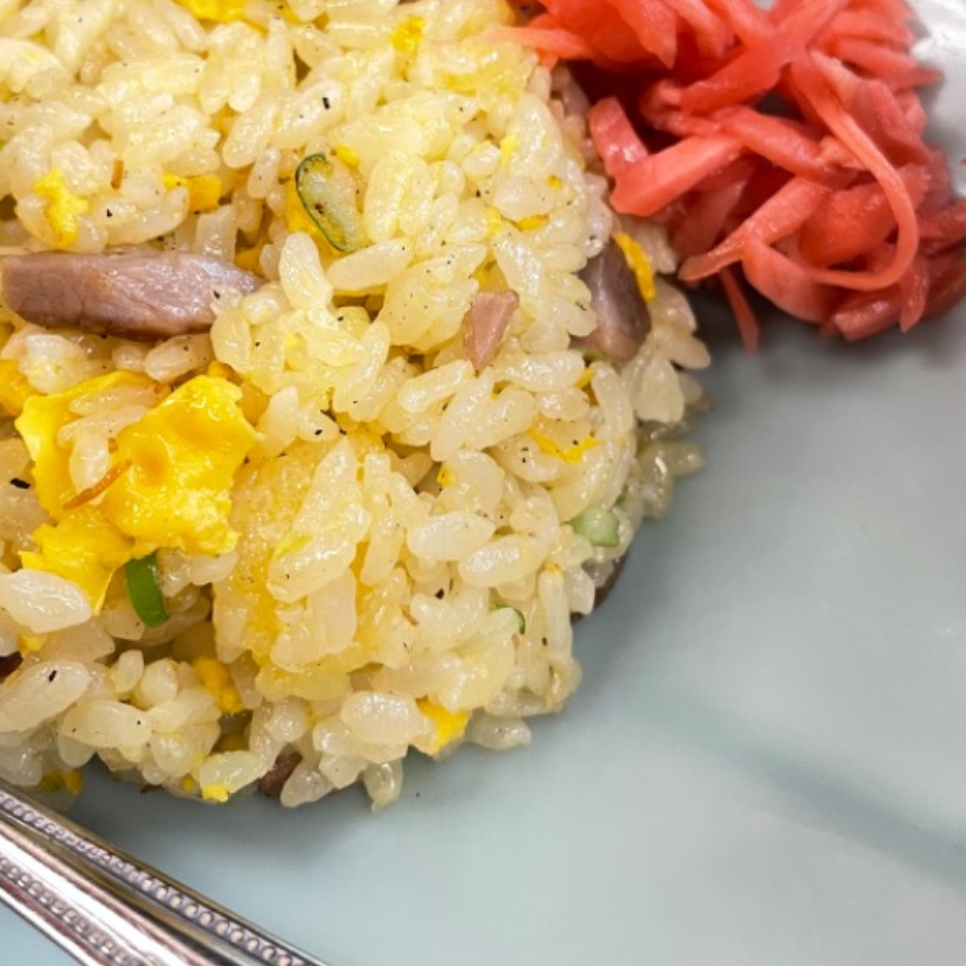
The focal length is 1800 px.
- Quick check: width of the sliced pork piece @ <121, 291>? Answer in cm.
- It's about 1.0 centimeters across.
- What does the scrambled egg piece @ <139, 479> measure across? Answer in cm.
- 2.0 centimeters wide.
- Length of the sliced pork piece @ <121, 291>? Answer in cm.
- Around 2.7 centimeters, longest side.
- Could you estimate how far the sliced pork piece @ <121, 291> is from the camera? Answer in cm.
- Around 18.9 centimeters.
